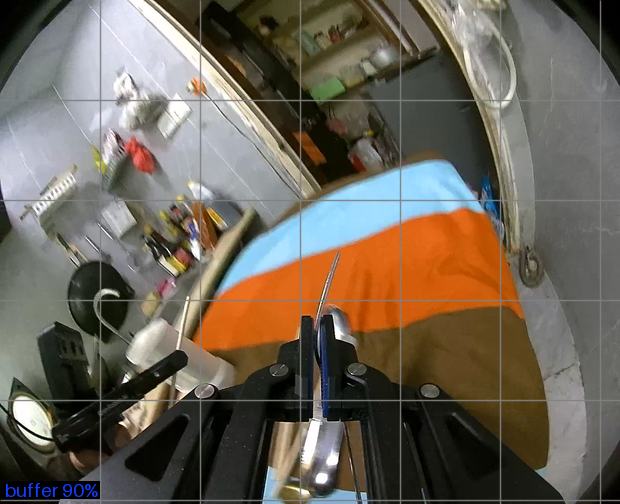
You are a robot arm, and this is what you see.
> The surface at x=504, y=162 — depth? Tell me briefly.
I'd estimate 57.3 centimeters.
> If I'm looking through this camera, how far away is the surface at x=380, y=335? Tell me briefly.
I'd say 22.4 centimeters.
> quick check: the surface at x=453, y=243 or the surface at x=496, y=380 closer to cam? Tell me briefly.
That would be the surface at x=496, y=380.
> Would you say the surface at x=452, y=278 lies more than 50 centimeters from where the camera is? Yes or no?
No.
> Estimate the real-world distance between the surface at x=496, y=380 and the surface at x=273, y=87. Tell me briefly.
Estimated: 168.2 centimeters.
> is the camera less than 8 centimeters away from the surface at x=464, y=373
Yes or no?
No.
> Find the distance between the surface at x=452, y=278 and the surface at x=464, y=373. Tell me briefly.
Around 10.2 centimeters, point to point.
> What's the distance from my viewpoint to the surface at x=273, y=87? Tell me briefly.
It's 122.0 centimeters away.
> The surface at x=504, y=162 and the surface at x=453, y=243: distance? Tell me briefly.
Estimated: 68.8 centimeters.
